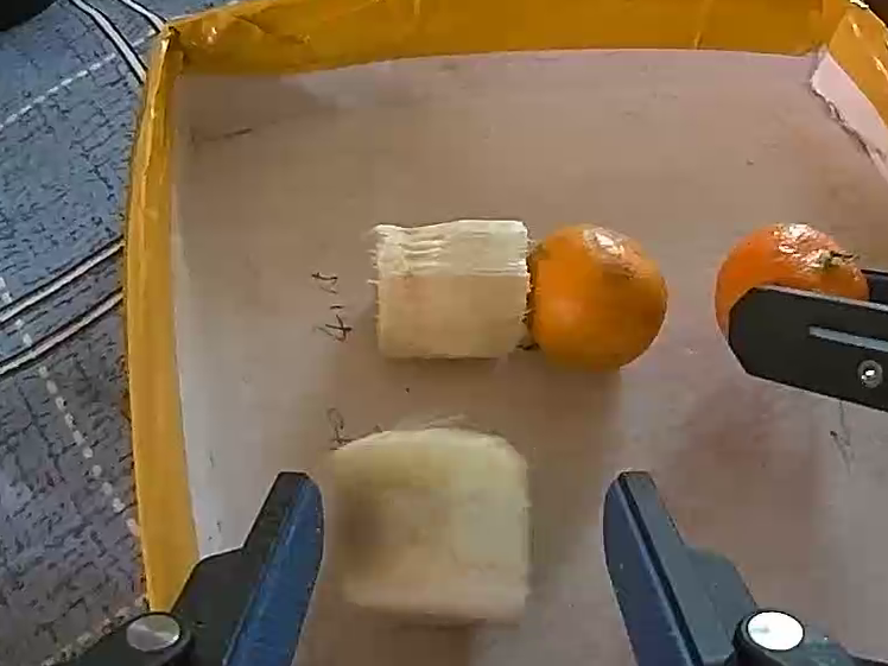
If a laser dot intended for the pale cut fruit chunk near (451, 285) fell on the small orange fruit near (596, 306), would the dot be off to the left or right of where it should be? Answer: right
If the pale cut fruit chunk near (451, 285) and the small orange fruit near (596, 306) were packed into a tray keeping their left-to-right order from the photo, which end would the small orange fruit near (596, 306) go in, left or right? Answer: right
